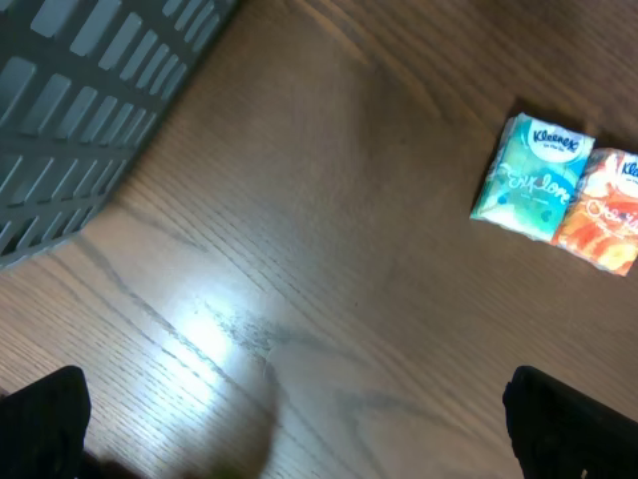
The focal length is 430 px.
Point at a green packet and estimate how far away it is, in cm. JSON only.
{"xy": [527, 194], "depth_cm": 28.4}
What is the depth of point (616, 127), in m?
0.304
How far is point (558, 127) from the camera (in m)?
0.281
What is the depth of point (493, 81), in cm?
30.7
